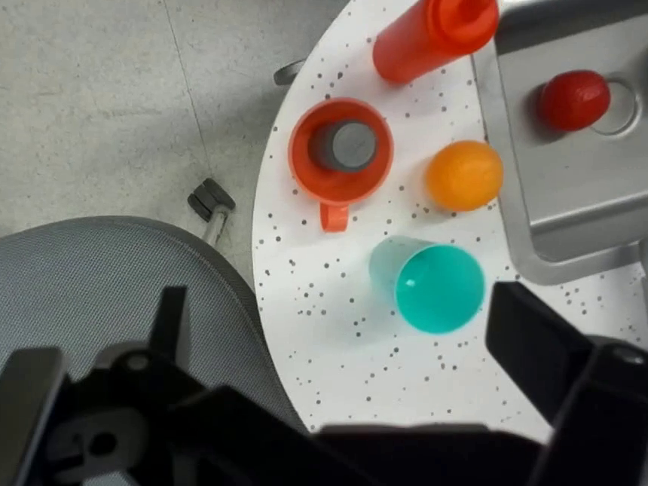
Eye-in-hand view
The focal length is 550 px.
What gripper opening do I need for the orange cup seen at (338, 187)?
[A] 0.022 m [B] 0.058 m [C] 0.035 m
[B] 0.058 m
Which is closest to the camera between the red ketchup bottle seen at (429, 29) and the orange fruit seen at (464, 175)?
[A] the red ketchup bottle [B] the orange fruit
[A] the red ketchup bottle
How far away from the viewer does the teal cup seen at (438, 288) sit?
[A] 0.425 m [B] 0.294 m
[B] 0.294 m
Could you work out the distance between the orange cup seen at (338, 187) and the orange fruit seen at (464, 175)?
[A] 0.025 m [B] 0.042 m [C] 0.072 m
[C] 0.072 m
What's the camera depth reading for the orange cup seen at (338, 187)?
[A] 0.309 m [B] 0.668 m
[A] 0.309 m
